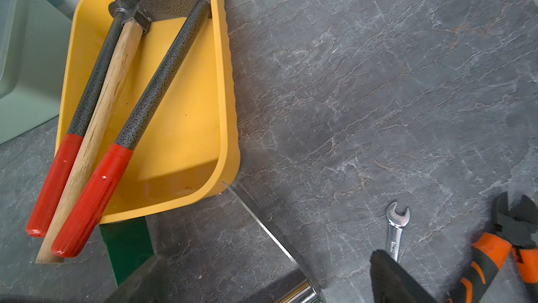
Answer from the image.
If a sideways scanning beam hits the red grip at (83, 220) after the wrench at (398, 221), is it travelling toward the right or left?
Left.
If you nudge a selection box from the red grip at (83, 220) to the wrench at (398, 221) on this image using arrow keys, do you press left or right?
Right.
